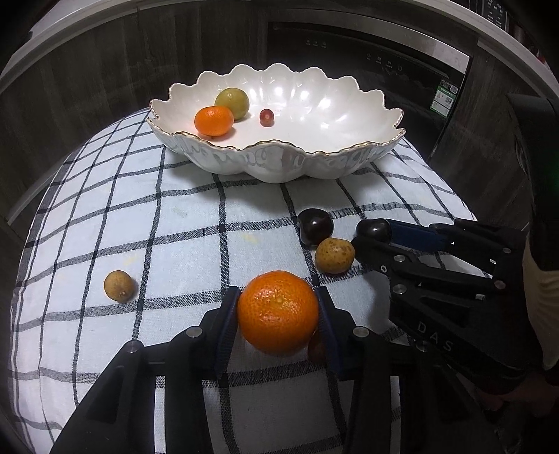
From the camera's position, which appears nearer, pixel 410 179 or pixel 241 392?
pixel 241 392

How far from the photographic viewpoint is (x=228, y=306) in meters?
0.098

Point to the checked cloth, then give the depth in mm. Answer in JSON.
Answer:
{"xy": [175, 227], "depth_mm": 162}

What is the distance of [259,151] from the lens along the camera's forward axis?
124mm

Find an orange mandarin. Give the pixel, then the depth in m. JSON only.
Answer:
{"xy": [278, 314], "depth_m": 0.094}

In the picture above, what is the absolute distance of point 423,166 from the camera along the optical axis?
0.761ft

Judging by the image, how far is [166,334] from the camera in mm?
114

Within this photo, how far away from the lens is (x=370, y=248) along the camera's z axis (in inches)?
5.37

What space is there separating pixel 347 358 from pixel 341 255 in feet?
0.251

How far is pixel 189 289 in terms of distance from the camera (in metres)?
0.134

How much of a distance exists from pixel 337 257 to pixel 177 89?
0.282 meters

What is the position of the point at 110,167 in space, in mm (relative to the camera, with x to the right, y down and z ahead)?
(-215, -92, 205)

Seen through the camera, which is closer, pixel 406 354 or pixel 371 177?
pixel 406 354

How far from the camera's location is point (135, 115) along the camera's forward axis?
0.300 metres

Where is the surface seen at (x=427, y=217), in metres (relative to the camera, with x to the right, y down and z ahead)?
(0.154, -0.022, 0.181)

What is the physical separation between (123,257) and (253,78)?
0.316 meters

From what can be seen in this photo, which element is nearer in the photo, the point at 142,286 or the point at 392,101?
the point at 142,286

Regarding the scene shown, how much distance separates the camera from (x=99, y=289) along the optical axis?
12.3cm

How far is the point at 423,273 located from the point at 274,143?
0.108 metres

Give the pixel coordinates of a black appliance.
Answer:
[384,59]
